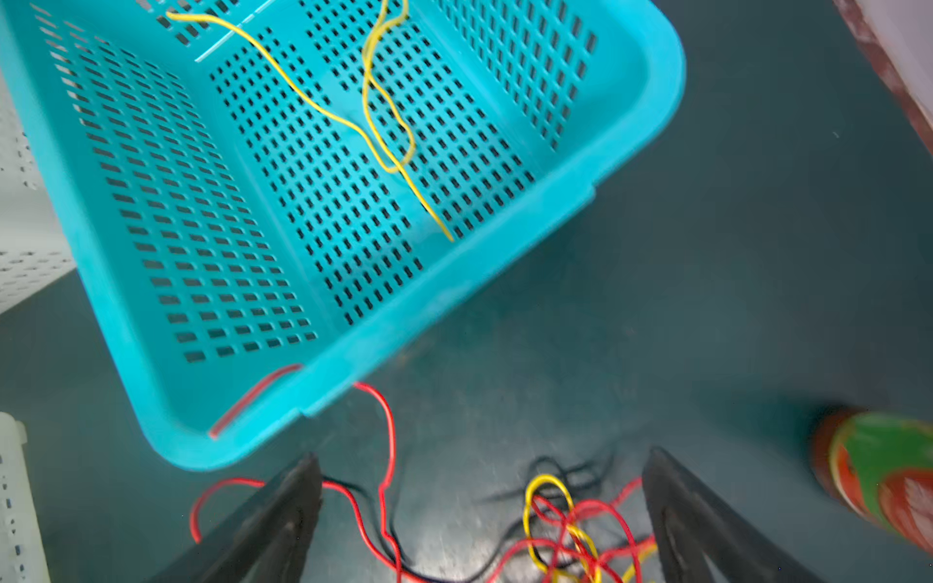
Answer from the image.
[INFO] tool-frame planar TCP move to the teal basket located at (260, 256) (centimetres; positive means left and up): 15.0, 0.1
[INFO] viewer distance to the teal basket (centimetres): 22.5
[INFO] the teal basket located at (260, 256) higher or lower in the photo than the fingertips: higher
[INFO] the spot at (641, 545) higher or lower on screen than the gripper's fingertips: lower
